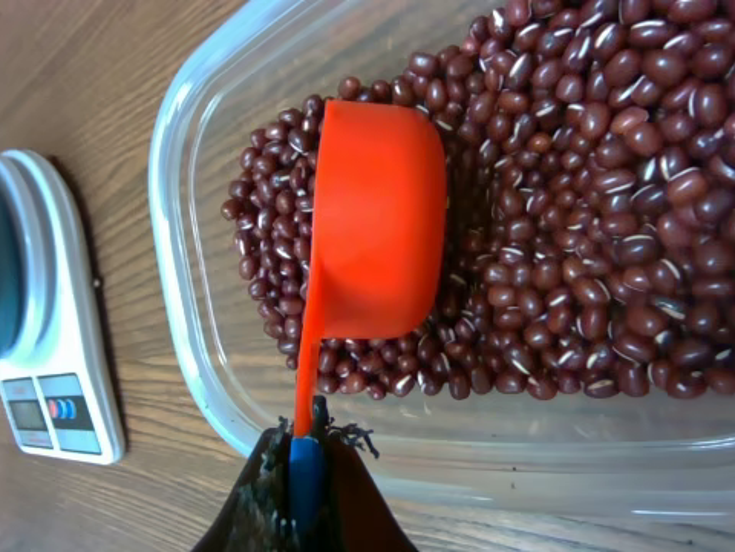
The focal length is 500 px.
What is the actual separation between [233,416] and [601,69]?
0.402 feet

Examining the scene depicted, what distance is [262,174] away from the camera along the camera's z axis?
0.492 feet

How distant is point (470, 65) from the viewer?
0.132m

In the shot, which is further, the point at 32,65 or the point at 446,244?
the point at 32,65

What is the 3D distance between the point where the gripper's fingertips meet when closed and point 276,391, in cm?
13.7

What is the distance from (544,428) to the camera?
0.529ft

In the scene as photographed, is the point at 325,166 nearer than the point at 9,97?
Yes

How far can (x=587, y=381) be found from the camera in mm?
114

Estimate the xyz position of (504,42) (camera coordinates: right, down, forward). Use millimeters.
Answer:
(33, -56, 123)

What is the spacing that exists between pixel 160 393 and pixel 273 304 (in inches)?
6.51

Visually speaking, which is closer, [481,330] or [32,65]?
[481,330]

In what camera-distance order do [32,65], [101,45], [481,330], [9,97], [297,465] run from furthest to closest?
[9,97] → [32,65] → [101,45] → [481,330] → [297,465]

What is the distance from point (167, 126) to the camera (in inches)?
5.37

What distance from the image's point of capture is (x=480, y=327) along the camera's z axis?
5.40 inches

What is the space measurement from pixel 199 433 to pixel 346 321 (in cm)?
18.5

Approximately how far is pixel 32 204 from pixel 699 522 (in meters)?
0.345

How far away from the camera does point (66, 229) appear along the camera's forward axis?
29.3 cm

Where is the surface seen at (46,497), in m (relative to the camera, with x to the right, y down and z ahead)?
(-0.268, 0.185, 0.390)

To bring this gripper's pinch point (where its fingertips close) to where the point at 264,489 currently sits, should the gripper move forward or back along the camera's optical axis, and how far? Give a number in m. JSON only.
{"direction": "back", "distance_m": 0.027}

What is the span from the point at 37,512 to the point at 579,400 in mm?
461

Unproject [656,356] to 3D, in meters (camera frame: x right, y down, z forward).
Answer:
(0.057, 0.016, 0.104)

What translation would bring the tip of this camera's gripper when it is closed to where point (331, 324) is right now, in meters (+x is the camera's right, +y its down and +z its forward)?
(0.001, -0.023, 0.023)

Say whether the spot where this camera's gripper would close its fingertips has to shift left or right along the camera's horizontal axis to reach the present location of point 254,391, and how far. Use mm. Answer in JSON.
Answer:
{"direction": "left", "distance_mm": 45}

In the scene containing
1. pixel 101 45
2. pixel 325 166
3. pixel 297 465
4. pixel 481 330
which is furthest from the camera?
pixel 101 45

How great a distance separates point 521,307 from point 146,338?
233 mm

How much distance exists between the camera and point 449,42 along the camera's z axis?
0.165 metres

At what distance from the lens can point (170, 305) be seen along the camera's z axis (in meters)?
0.143
